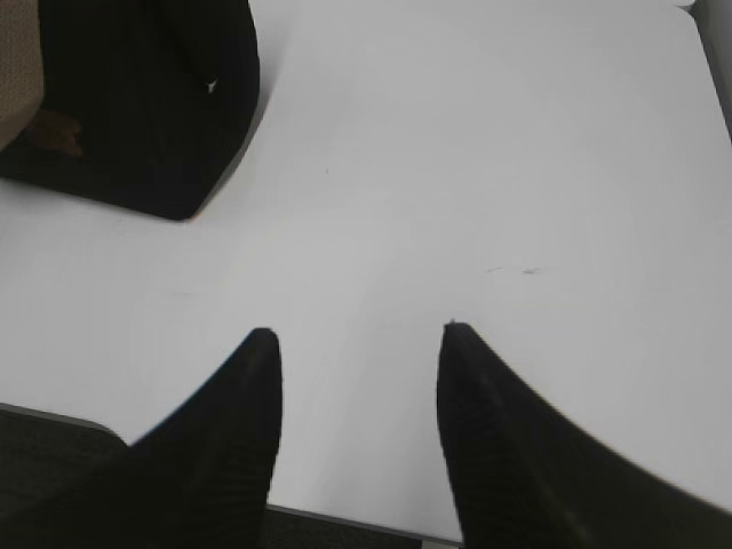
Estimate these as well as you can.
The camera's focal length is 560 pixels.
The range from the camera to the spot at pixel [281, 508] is 0.304 meters.
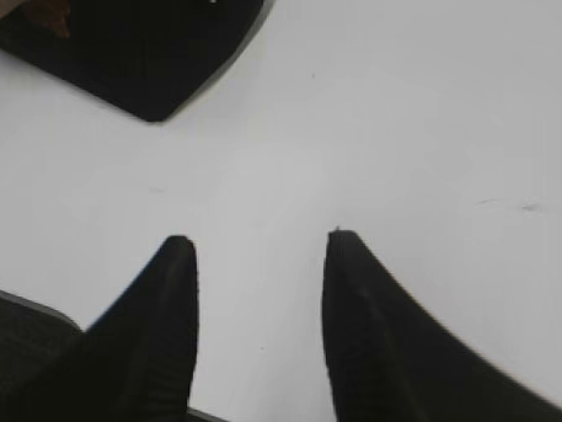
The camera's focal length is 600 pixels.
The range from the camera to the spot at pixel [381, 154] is 0.400 meters.
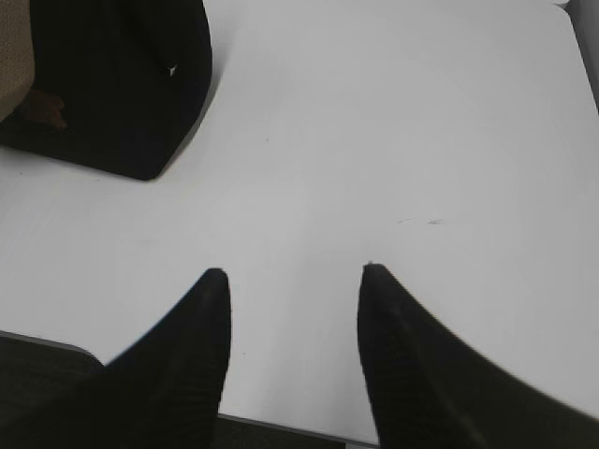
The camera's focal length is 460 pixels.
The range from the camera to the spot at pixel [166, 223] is 0.378 meters.
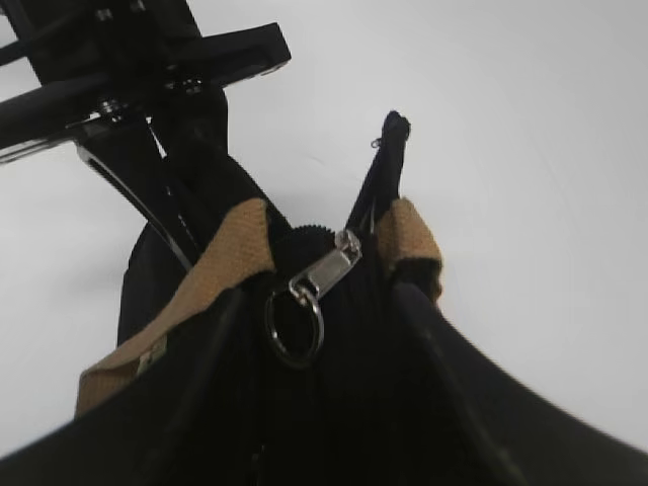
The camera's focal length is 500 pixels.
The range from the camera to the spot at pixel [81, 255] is 0.321 meters.
